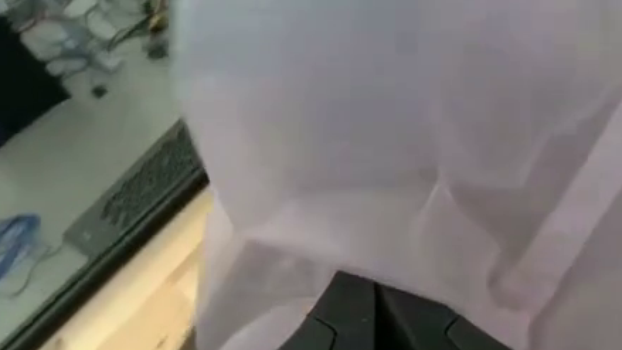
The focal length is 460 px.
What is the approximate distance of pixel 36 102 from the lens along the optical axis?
89.54 inches

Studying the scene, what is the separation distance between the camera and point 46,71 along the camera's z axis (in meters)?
2.25

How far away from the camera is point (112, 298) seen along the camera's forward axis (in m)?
0.44

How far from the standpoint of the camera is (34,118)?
2301 mm

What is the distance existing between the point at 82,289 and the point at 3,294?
1461 mm

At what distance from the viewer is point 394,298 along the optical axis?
7.9 cm

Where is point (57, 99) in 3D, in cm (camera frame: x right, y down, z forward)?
(-125.4, -36.9, 233.8)

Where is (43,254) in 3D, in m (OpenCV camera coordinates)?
(-0.964, 0.288, 1.671)

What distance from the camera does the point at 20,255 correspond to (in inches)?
67.06

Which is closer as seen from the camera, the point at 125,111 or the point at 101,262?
the point at 101,262

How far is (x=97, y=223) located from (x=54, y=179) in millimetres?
1341

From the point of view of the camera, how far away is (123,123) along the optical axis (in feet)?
6.88

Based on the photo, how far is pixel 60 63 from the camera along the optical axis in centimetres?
244.5

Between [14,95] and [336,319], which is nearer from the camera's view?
[336,319]

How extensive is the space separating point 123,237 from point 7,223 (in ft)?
5.66

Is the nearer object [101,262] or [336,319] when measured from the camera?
[336,319]

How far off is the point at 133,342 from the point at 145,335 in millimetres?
11

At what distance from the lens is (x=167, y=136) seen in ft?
3.03

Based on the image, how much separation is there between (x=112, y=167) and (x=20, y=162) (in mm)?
550

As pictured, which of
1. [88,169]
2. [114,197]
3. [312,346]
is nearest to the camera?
[312,346]

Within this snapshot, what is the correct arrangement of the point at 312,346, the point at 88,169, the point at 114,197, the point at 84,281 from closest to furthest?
1. the point at 312,346
2. the point at 84,281
3. the point at 114,197
4. the point at 88,169

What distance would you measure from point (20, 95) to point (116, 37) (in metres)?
0.65

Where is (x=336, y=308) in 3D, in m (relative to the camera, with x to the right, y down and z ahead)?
(0.004, 0.022, 0.075)
